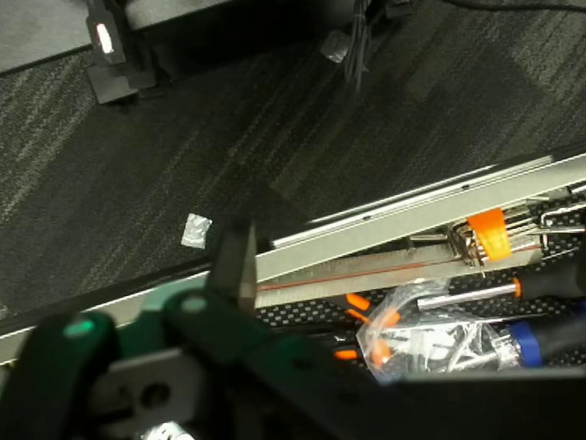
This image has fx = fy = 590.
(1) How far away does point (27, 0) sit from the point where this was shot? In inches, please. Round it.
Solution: 21 inches
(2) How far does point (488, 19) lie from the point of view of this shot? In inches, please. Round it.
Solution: 53 inches
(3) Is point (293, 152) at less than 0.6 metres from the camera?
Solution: Nope
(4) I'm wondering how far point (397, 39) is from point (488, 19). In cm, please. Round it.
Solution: 22 centimetres
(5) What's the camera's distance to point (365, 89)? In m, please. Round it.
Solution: 1.37 metres
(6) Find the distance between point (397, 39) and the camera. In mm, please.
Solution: 1357 millimetres
